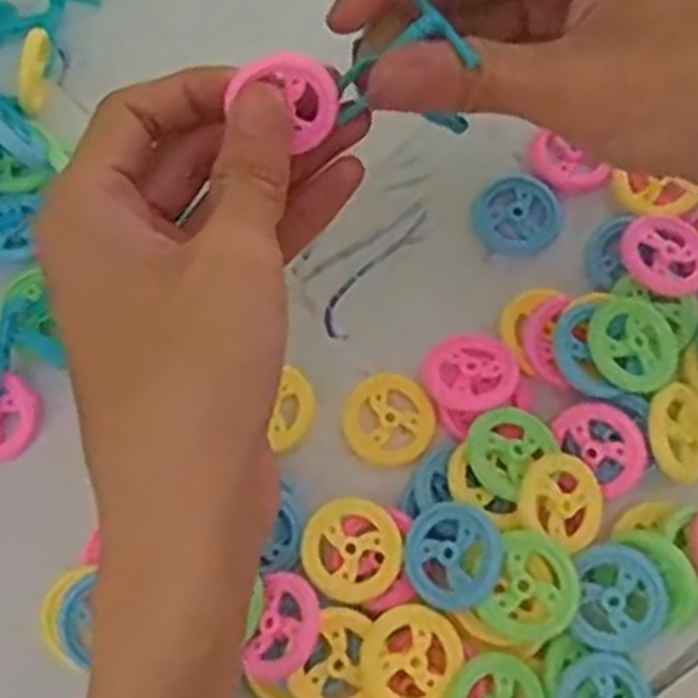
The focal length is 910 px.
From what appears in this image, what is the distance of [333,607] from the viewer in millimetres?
276

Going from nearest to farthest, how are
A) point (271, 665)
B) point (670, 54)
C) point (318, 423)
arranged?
point (670, 54) → point (271, 665) → point (318, 423)

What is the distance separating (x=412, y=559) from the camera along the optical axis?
27.8cm

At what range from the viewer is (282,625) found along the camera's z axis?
271 millimetres

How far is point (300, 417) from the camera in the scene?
0.301m

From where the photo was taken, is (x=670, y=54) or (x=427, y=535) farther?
(x=427, y=535)

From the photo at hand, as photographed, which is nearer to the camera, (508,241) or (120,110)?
(120,110)

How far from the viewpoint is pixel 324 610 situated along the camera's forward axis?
27.5 centimetres

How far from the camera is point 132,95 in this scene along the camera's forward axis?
0.768 feet

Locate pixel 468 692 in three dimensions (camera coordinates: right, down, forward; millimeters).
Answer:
(33, 96, 268)

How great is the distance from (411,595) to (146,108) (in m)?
0.159

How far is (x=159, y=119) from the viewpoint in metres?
0.238

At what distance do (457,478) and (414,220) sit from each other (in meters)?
0.091

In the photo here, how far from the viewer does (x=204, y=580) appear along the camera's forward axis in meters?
0.192

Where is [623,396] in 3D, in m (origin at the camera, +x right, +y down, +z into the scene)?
(0.084, 0.014, 0.287)

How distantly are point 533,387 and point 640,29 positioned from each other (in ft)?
0.398

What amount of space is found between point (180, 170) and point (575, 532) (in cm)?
15.8

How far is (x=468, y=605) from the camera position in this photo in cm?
26.9

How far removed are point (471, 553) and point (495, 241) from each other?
0.351 ft

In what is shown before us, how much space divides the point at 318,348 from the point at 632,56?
0.136 m

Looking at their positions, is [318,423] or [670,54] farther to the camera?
[318,423]

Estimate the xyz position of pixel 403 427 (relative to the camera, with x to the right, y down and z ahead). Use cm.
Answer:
(1.7, 2.5, 30.1)

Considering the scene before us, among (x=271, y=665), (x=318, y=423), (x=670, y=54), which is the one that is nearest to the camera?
(x=670, y=54)
